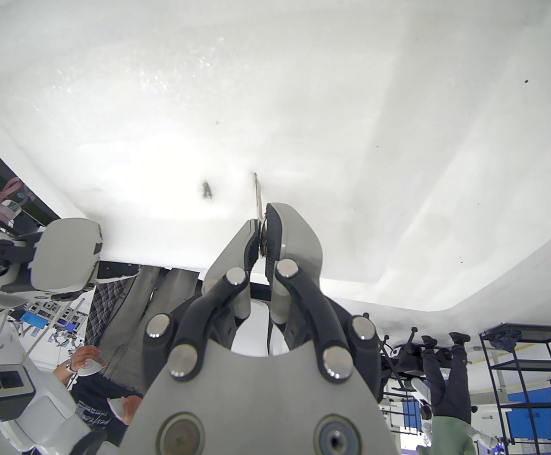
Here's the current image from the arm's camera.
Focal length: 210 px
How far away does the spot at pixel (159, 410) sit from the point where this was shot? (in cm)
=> Roughly 4.7 cm.
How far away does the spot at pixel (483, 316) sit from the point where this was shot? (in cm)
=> Roughly 175.9 cm.
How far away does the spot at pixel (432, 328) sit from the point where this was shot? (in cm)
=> Roughly 215.4 cm.
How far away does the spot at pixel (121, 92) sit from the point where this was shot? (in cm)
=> Roughly 23.1 cm.
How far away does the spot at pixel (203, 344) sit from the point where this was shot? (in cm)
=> Roughly 6.0 cm.
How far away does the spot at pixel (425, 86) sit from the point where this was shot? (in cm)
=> Roughly 16.8 cm.
